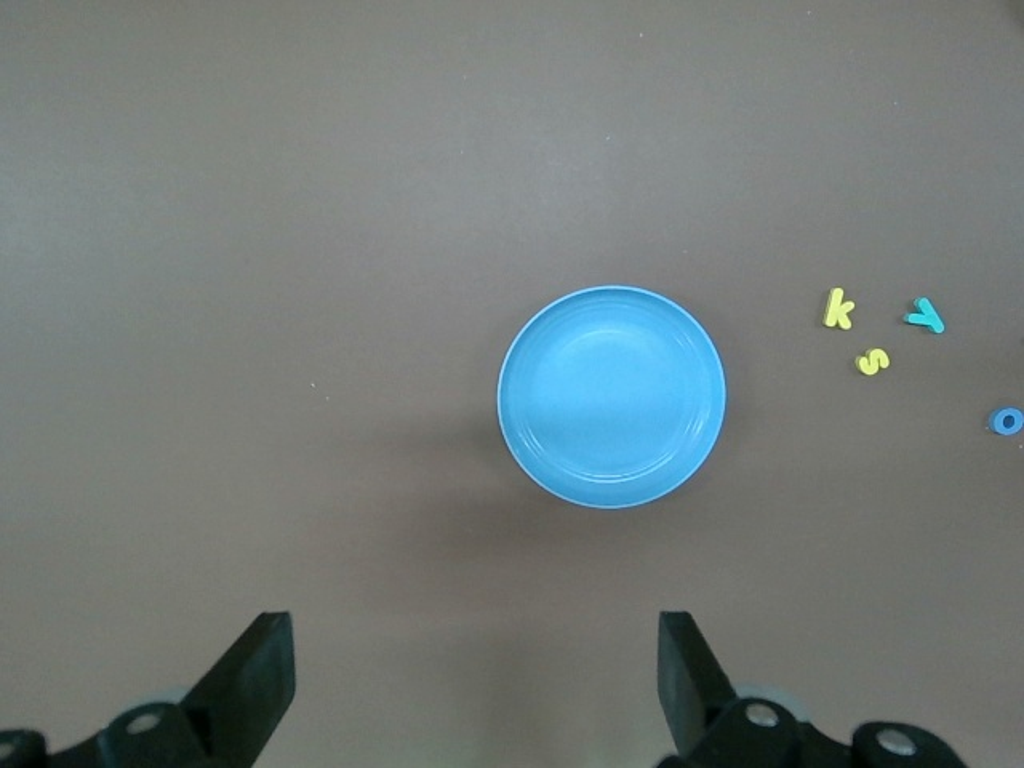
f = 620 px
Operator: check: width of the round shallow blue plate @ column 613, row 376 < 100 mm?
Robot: no
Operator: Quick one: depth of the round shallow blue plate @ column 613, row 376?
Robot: It's roughly 552 mm from the lens.
